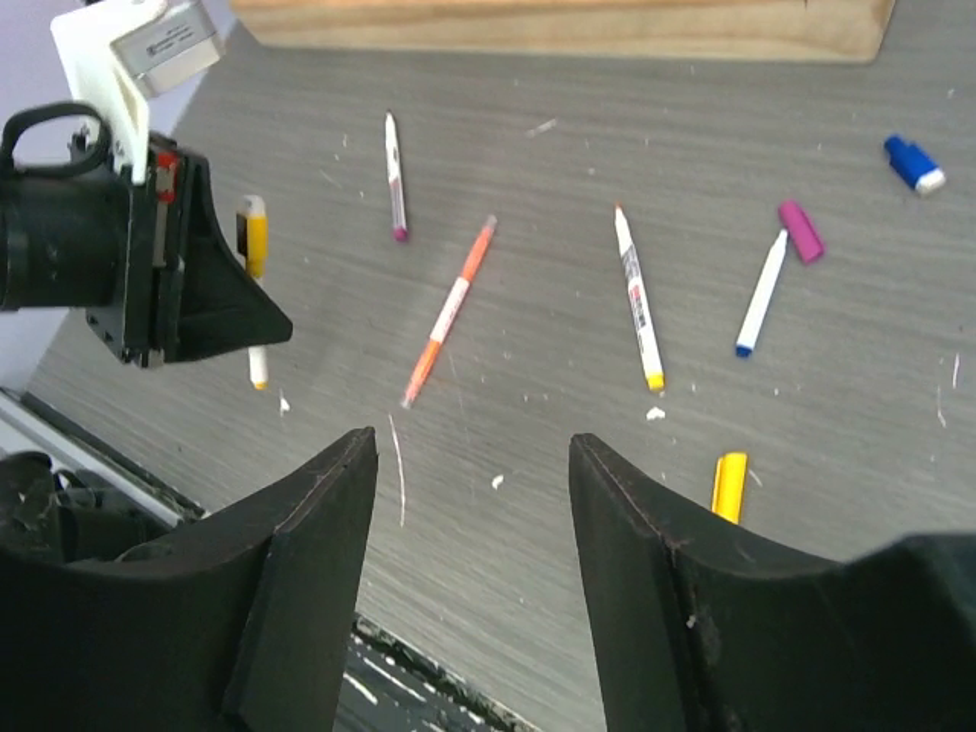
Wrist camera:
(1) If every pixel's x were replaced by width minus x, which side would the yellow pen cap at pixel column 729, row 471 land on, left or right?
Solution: left
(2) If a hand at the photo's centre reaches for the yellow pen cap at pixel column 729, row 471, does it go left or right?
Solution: right
